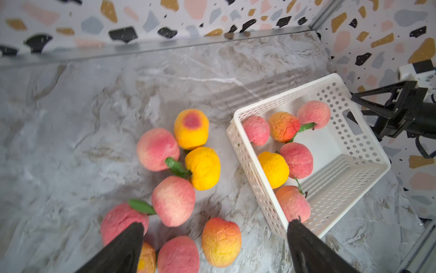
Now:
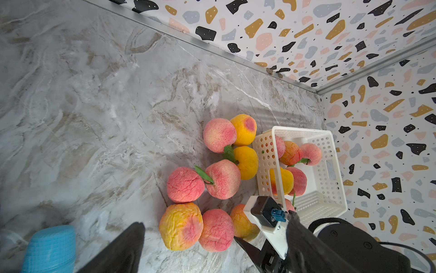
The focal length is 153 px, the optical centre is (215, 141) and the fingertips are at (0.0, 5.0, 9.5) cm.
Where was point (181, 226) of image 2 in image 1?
out of view
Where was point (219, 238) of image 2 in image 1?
out of view
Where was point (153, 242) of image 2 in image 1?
out of view
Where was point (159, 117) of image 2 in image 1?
[84, 156]
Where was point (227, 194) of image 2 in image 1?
[173, 223]
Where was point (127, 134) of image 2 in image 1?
[50, 191]
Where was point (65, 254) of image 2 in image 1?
out of view
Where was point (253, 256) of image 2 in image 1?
out of view
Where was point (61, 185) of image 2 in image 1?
out of view
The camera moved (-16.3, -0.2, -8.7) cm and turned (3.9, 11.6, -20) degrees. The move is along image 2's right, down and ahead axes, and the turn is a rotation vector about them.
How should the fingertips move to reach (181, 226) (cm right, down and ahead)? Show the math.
Match in image 1: out of view, so can't triangulate
Depth by eye ≈ 23.2 cm
Right of the camera ≈ -5.1 cm
Down from the camera ≈ 12.0 cm
From the fingertips = (right, down, depth) - fingertips = (-5.1, 12.0, 23.2) - (0.0, 5.0, 9.5) = (-5.1, 7.0, 13.7) cm
Would closing now pinch that exact spot? no
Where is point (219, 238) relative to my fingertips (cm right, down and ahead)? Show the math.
Match in image 1: out of view, so can't triangulate
Depth by eye ≈ 26.1 cm
Right of the camera ≈ 0.6 cm
Down from the camera ≈ 15.4 cm
From the fingertips = (right, down, depth) - fingertips = (0.6, 15.4, 26.1) - (0.0, 5.0, 9.5) = (0.6, 10.4, 16.6) cm
Would closing now pinch that exact spot? no
